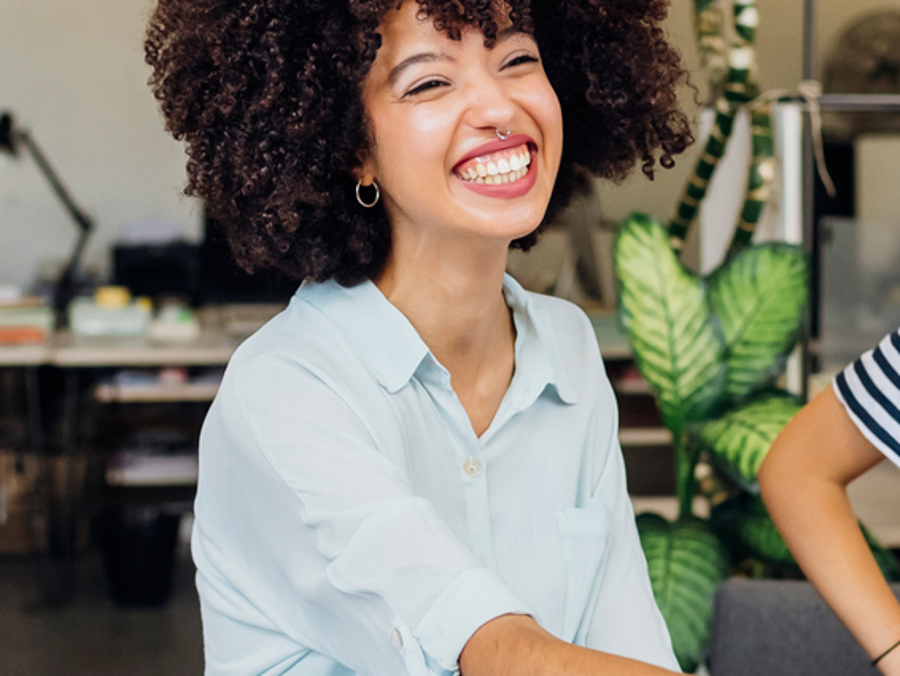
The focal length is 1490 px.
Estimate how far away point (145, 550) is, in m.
4.469
